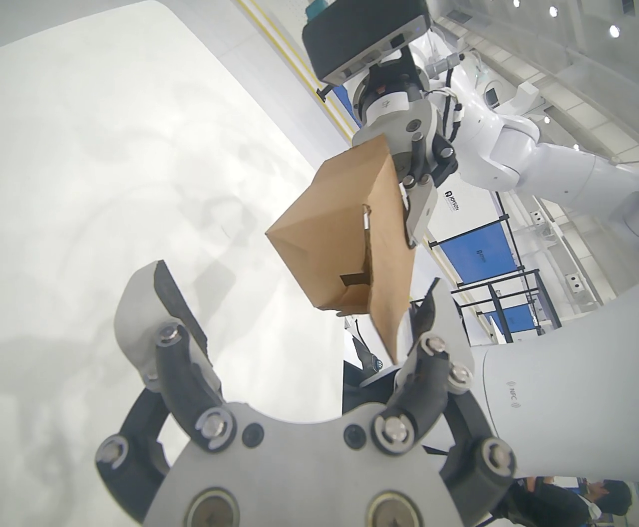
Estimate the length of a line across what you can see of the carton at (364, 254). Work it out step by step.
Physical size ≈ 8.7 cm
Edges: (292, 274), (407, 243)
Size in pixels = √((407 − 292)² + (274 − 243)²) = 119 px
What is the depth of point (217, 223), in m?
0.330
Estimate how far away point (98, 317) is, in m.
0.199
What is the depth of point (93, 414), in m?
0.175
